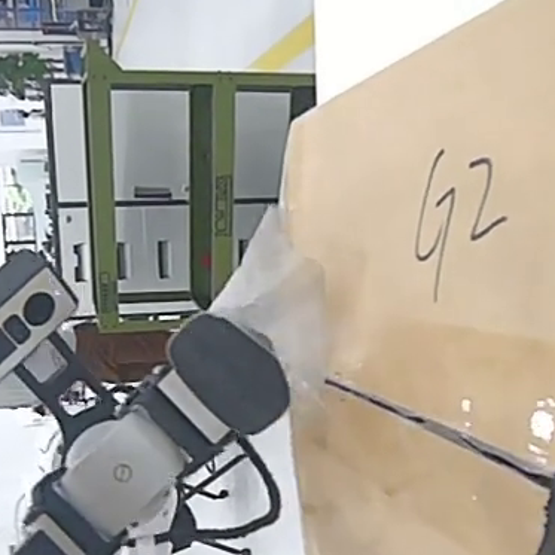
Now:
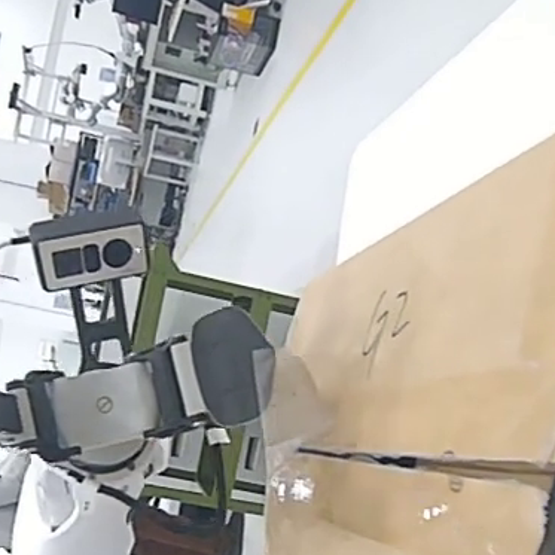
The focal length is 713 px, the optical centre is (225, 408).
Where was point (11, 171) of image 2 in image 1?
out of view
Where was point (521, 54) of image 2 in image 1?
out of view
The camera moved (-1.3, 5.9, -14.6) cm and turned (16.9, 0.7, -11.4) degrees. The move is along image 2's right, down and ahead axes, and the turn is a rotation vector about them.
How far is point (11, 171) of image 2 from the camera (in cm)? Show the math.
In image 1: out of view, so can't triangulate
Depth ≈ 575.4 cm
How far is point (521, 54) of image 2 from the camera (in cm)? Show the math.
In image 1: out of view, so can't triangulate
Depth ≈ 58.1 cm
